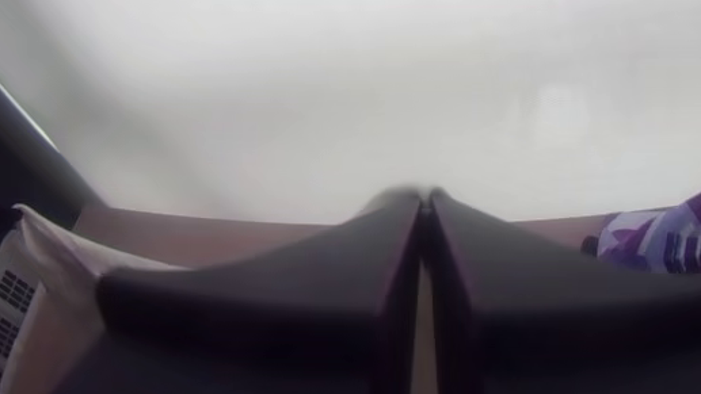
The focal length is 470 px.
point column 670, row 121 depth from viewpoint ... 381 millimetres.
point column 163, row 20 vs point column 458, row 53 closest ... Point column 458, row 53.
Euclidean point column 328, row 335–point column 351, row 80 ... 451 millimetres.
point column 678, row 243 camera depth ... 197 millimetres.
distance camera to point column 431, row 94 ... 455 millimetres.
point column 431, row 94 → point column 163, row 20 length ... 323 millimetres.
